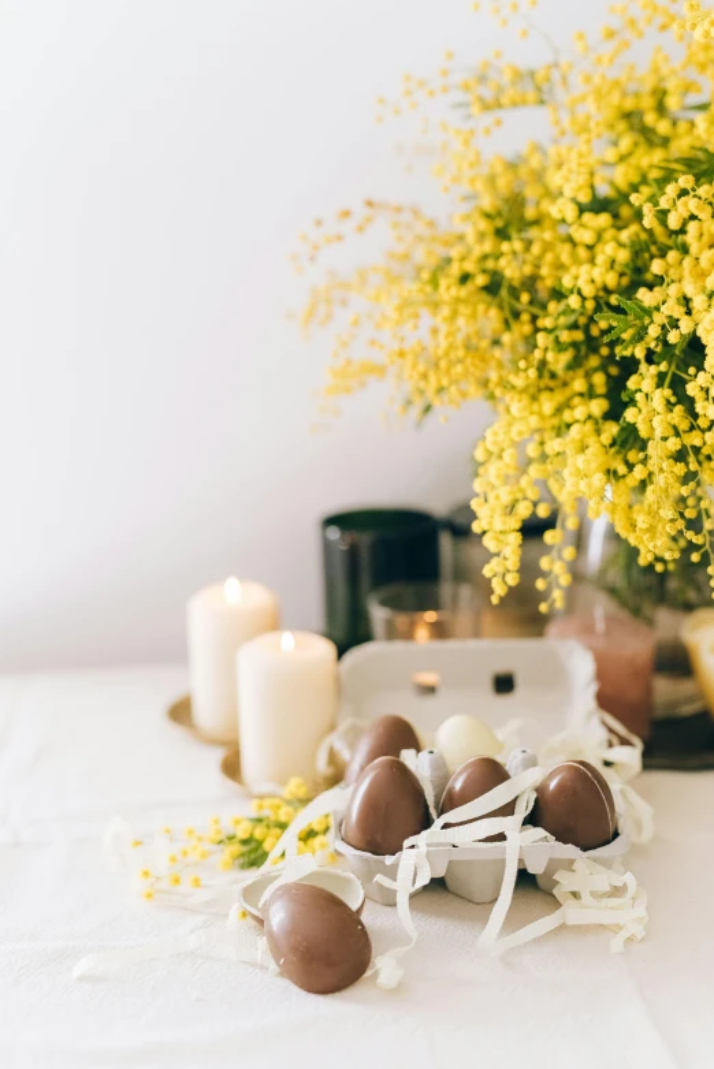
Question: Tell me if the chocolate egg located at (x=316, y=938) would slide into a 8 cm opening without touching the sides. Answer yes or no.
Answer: yes

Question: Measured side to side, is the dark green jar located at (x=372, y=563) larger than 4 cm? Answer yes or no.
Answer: yes

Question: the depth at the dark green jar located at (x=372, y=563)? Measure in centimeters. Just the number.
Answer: 110.0

